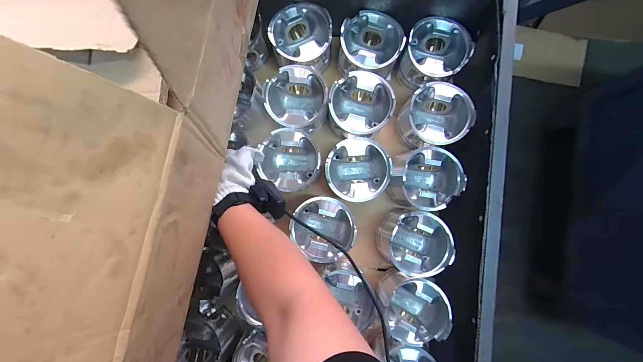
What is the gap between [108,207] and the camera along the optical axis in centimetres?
17.2

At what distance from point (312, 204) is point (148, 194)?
1.033ft

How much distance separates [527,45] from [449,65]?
0.844 metres

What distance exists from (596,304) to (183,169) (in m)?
1.184

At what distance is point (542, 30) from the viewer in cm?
106.8

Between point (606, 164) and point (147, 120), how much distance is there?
110.4 centimetres

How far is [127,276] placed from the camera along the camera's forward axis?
0.616 feet

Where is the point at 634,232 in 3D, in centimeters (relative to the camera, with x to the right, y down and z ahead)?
(73.7, 12.1, 66.0)

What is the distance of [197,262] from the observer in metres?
0.375

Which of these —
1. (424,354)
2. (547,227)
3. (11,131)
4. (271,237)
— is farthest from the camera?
(547,227)

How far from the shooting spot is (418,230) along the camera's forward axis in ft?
1.733

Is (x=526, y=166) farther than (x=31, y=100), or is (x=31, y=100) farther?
(x=526, y=166)

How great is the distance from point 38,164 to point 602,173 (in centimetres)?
115.0

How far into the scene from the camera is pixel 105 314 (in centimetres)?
17.8

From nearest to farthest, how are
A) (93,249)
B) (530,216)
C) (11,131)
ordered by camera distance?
(11,131)
(93,249)
(530,216)

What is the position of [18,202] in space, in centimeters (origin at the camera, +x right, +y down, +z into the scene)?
(-14.9, 1.1, 13.8)

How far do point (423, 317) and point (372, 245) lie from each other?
157 mm

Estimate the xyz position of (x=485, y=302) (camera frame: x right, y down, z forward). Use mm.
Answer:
(236, 175, 403)

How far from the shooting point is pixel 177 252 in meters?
0.265

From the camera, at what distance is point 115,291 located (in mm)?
182

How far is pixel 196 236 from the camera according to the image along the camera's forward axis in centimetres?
32.9

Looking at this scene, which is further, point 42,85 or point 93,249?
point 93,249

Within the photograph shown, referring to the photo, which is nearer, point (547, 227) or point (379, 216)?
point (379, 216)
